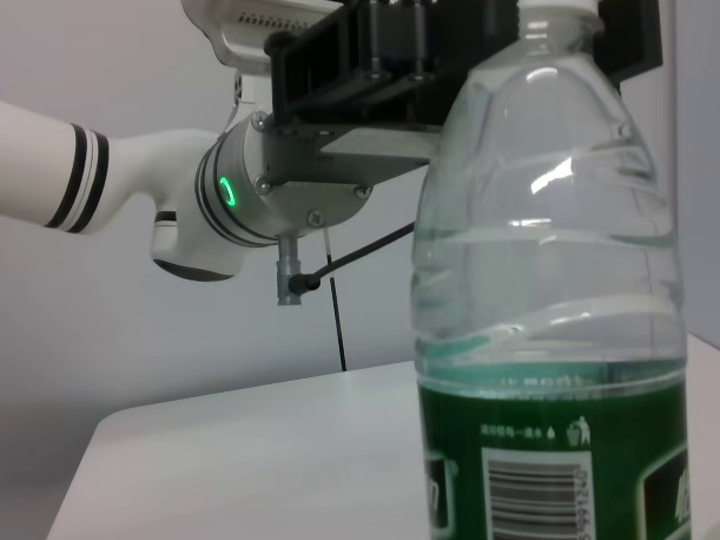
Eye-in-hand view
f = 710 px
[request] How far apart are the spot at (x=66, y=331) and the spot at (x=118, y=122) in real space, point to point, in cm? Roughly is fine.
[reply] Roughly 21 cm.
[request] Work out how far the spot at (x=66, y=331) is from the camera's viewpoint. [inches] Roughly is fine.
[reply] The camera is 27 in from the spot at (x=66, y=331).
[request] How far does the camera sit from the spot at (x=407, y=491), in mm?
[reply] 510 mm, roughly.
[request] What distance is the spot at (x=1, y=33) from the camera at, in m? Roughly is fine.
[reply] About 0.62 m from the camera.
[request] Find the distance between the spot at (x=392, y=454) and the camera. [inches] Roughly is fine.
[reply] It's roughly 22 in from the lens.
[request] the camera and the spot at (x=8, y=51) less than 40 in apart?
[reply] Yes.
